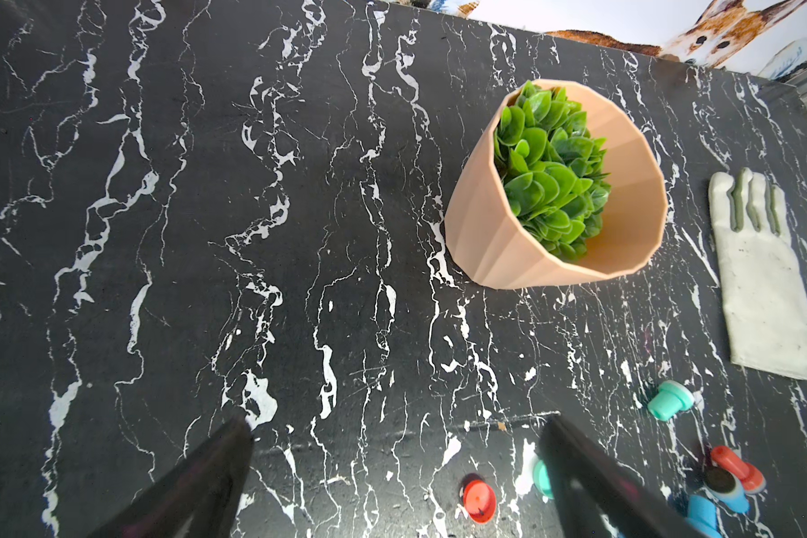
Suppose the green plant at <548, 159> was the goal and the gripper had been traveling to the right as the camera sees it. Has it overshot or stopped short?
stopped short
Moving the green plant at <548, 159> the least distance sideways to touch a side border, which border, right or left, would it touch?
right
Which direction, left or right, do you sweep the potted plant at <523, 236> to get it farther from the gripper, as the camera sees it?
right
